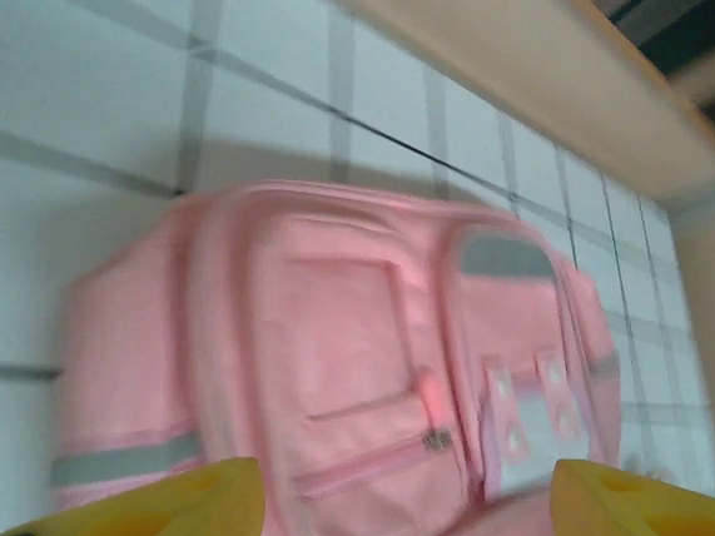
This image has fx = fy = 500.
For the fingertips to be even with the pink bag fabric near <405, 356>, the arm must advance 15.2 cm.
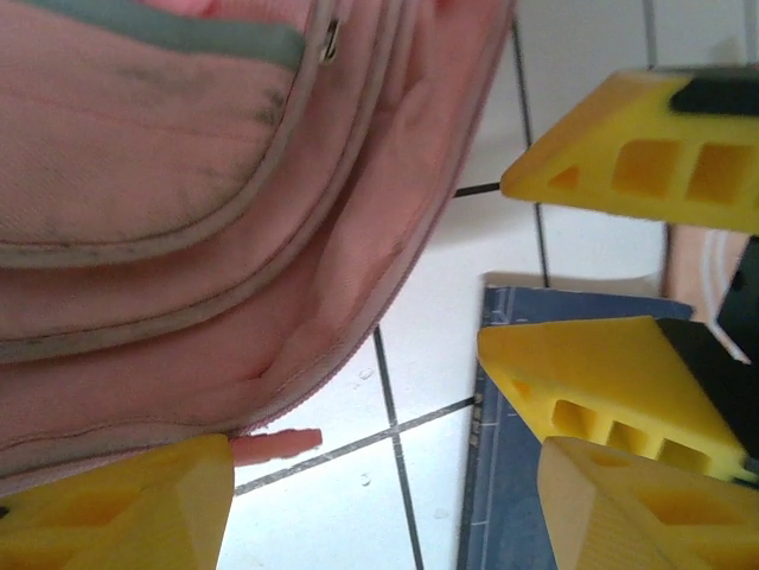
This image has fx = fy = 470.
For the fingertips to be even with the bag near <230, 171>, the arm must advance 3.9 cm.
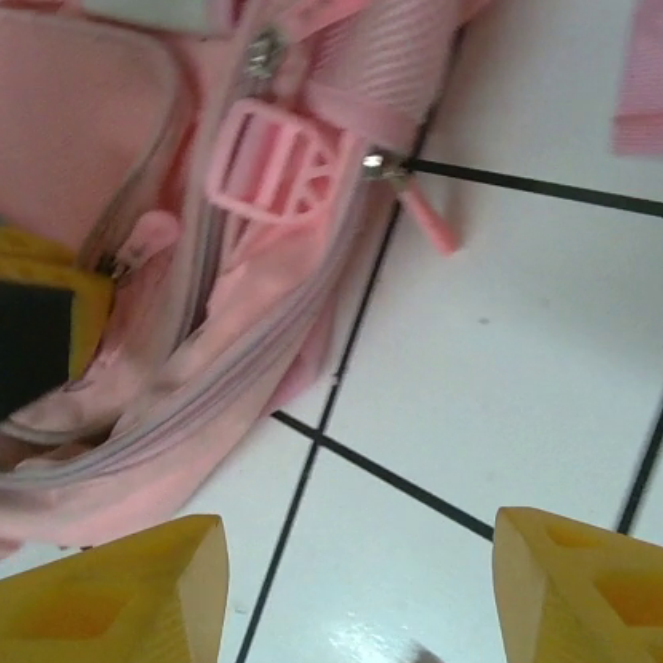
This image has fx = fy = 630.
For the fingertips to be even with the bag near <251, 142>, the arm must advance 12.1 cm.
